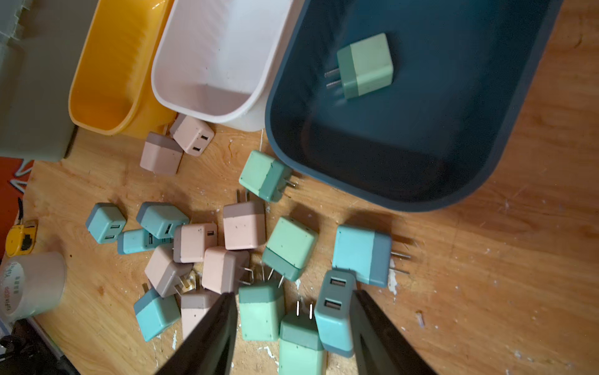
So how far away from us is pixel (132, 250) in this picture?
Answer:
26.0 centimetres
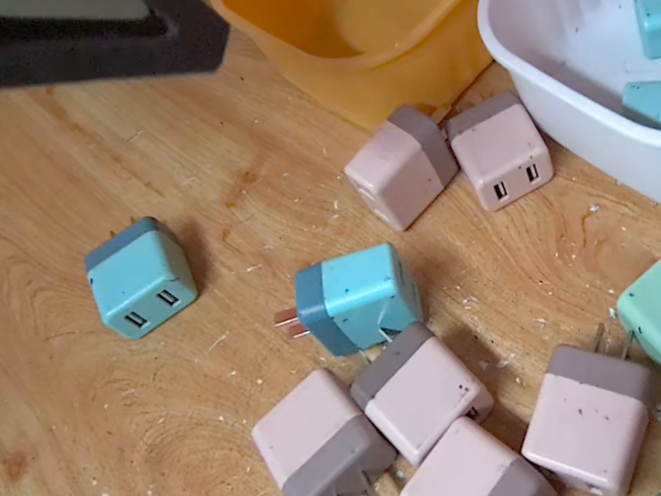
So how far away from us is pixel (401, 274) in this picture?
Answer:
30.3 centimetres
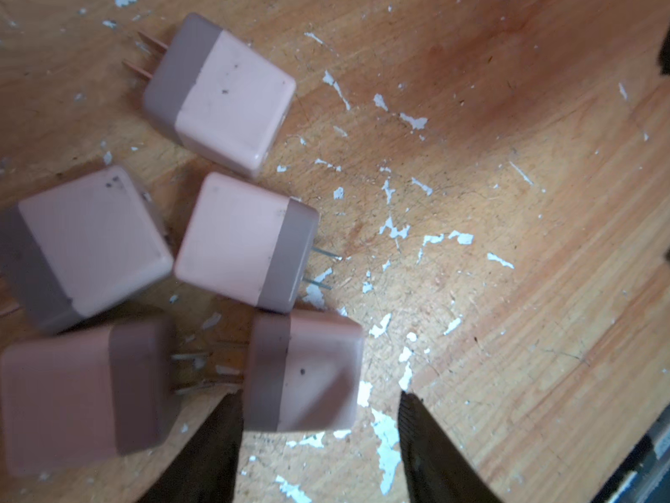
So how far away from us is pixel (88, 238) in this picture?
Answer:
8.8 centimetres
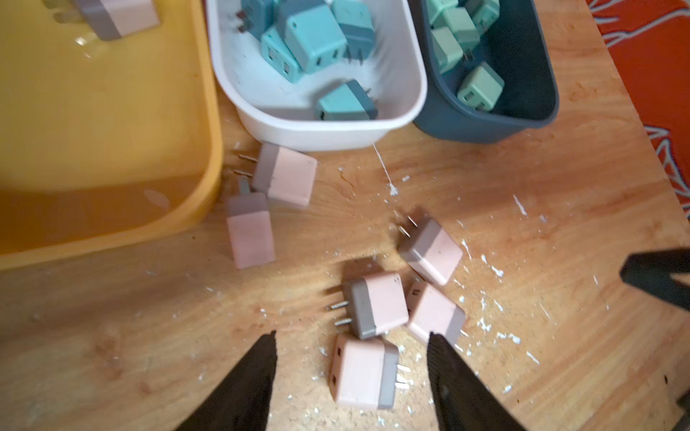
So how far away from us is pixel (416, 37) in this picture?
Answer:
21.0 centimetres
